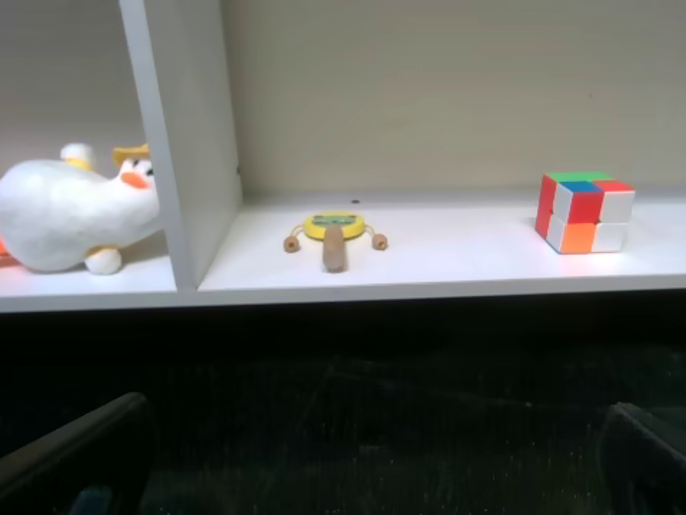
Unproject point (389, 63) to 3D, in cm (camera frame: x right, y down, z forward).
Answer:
(4.4, -18.0, 43.3)

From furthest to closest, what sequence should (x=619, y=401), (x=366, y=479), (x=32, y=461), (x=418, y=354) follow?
(x=418, y=354) > (x=619, y=401) > (x=366, y=479) > (x=32, y=461)

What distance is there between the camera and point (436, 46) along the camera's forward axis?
428mm

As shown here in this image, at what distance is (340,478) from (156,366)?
188 millimetres

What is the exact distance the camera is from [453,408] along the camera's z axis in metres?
0.33

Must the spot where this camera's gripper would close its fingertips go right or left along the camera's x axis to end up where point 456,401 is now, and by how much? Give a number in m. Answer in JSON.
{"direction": "right", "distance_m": 0.075}

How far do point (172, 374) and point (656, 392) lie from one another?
0.37m

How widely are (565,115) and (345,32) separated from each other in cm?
23.3

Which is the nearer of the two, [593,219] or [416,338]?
[593,219]

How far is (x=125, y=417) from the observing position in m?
0.09

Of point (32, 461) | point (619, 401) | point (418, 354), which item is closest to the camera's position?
point (32, 461)

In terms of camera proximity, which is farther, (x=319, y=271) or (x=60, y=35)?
(x=60, y=35)

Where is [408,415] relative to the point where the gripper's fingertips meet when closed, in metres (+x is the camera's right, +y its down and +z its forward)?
(0.038, 0.079, 0.225)

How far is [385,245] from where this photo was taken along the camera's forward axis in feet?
1.20

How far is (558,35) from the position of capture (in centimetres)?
42.6

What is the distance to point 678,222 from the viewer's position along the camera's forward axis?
40.1cm

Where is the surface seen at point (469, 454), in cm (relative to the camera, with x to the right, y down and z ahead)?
(8.1, 12.6, 29.3)

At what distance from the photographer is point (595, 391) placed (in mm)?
331

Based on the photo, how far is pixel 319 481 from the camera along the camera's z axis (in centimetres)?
28.3

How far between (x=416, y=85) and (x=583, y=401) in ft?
1.02

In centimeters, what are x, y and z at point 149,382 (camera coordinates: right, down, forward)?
(-14.9, 9.7, 37.2)

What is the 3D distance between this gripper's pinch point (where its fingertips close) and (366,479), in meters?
0.21

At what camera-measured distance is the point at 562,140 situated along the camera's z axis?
471 mm

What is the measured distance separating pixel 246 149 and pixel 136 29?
0.21m

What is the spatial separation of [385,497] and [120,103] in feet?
1.28

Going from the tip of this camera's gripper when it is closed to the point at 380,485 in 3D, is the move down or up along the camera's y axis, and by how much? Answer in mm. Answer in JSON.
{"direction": "down", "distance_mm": 106}

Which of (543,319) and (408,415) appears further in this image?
(543,319)
